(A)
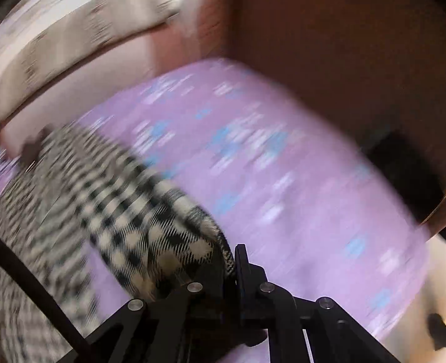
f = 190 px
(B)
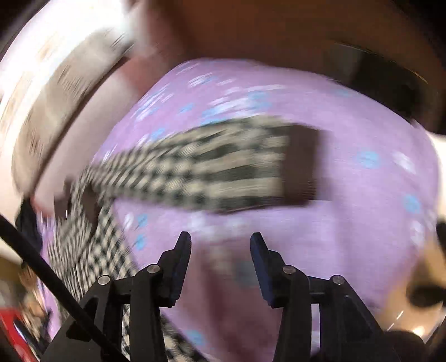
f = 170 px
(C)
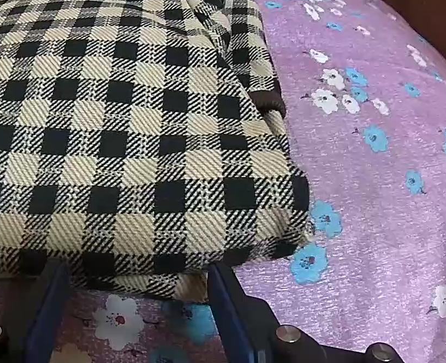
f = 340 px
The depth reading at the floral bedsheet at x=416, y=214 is two hundred six millimetres.
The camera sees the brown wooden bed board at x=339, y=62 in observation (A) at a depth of two hundred thirty-five millimetres.
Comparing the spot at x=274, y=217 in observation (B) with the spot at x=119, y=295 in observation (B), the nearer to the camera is the spot at x=119, y=295 in observation (B).
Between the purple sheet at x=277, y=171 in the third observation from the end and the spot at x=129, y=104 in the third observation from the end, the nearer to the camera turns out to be the purple sheet at x=277, y=171 in the third observation from the end.
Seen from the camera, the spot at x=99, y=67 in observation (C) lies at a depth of one hundred fifty-five millimetres.
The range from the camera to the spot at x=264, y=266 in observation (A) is one hundred fifty-nine millimetres.
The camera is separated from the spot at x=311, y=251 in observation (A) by one hundred sixty millimetres.
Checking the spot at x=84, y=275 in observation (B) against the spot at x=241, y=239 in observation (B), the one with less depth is the spot at x=241, y=239 in observation (B).
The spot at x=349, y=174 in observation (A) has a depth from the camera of two hundred ten millimetres.
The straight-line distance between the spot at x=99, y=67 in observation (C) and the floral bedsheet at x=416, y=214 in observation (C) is two hundred twenty millimetres.
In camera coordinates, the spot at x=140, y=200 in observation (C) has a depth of one hundred twenty-seven millimetres.
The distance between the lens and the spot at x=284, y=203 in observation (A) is one hundred ninety-five millimetres.
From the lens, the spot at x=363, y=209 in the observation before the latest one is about one hundred ten millimetres away.
